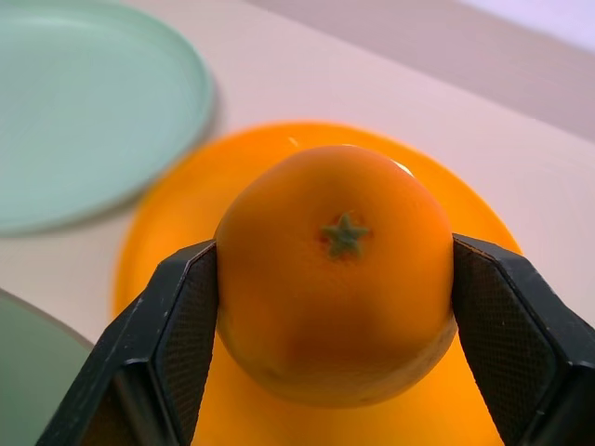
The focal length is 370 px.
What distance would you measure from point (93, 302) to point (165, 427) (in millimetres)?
114

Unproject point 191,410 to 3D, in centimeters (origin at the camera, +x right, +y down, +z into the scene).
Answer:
(-2.0, 3.7, 7.1)

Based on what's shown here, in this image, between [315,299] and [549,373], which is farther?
[315,299]

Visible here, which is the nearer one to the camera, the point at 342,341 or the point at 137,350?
the point at 137,350

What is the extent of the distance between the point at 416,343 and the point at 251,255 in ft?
0.138

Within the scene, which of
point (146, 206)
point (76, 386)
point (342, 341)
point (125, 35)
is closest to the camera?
point (76, 386)

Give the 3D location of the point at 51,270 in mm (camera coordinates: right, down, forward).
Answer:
(-108, 22, 162)

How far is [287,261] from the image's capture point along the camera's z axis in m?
0.083

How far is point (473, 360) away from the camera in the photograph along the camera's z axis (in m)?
0.082

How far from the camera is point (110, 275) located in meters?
0.165

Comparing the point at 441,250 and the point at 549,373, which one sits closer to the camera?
the point at 549,373

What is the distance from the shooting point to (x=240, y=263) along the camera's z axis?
87 millimetres

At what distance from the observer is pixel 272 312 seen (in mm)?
82

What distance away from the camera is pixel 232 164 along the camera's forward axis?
20.5 cm

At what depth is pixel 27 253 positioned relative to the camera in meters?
0.165

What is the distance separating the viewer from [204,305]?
8.3 cm

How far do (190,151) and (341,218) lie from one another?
157 mm

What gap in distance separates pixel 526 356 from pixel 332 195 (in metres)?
0.049

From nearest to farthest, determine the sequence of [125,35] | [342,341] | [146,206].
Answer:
1. [342,341]
2. [146,206]
3. [125,35]

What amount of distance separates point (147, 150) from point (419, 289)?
0.589 feet

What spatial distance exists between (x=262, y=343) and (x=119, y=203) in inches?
5.41

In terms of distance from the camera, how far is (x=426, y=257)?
8.5cm

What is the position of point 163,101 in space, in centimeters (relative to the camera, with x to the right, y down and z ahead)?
(-8.5, -7.9, 23.9)
